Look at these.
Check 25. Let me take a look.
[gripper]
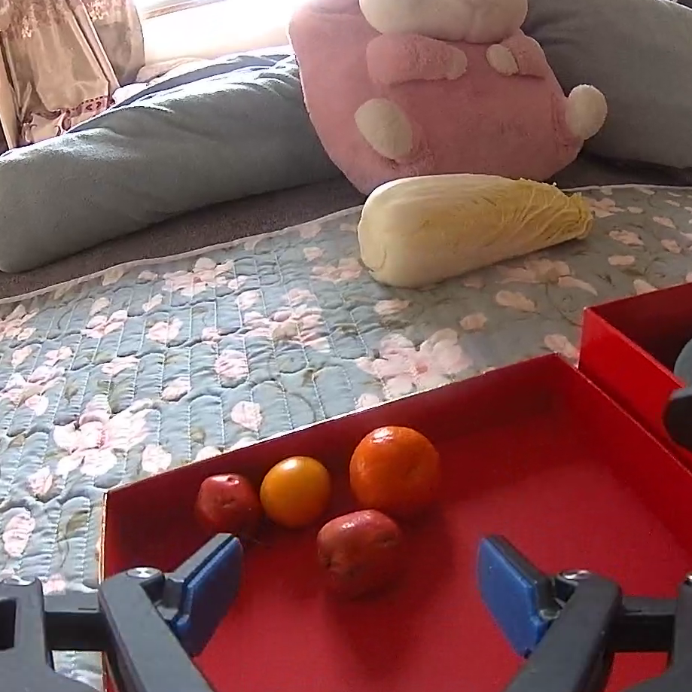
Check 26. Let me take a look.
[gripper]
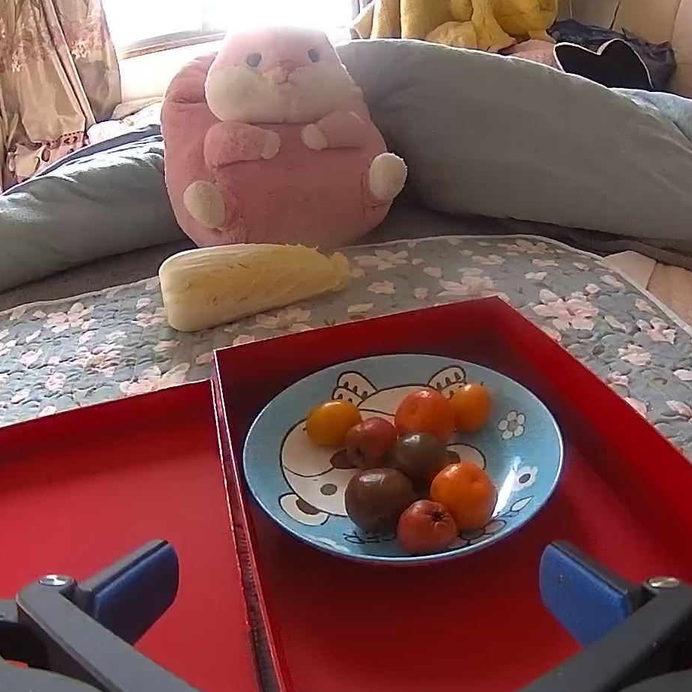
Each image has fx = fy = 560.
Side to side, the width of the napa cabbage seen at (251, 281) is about 7 centimetres.
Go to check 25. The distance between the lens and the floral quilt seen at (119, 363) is 38 centimetres.
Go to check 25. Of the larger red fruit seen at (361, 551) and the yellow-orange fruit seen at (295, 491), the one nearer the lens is the larger red fruit.
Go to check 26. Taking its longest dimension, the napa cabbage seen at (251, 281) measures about 19 centimetres.
